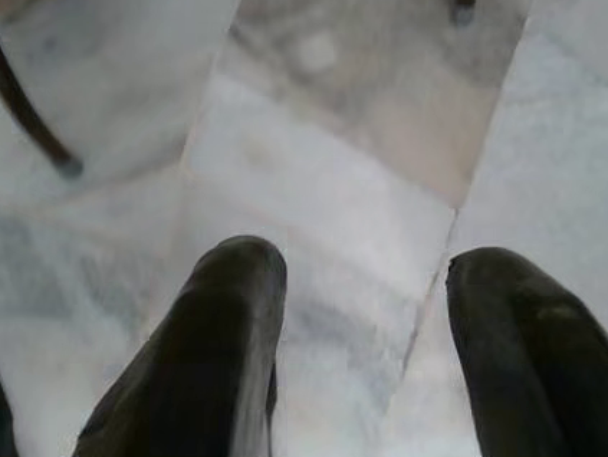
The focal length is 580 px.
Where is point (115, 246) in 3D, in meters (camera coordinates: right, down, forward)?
(-0.209, 0.020, 0.643)

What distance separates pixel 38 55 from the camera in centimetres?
65.0

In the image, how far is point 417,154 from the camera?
25.68 inches

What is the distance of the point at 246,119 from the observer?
2.140 feet

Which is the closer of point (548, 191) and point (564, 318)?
point (564, 318)

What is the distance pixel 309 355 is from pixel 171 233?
0.675 ft

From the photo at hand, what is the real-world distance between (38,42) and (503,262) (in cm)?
68.4

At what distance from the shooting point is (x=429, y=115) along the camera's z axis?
654 mm

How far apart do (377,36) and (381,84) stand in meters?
0.055

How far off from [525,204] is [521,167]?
0.143 ft

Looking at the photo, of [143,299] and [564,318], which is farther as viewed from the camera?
[143,299]

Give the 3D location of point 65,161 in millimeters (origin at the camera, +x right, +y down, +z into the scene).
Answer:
(-249, -69, 610)

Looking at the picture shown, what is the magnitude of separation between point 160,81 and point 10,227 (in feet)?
0.756

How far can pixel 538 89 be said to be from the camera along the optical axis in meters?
0.656

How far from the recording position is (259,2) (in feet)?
2.157

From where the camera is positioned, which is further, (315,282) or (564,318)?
(315,282)

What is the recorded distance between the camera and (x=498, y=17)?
0.657 meters

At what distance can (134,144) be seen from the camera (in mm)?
648

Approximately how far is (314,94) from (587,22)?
335 millimetres

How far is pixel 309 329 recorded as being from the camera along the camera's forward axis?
0.643 metres

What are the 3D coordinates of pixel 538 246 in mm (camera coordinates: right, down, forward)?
(271, 21, 653)
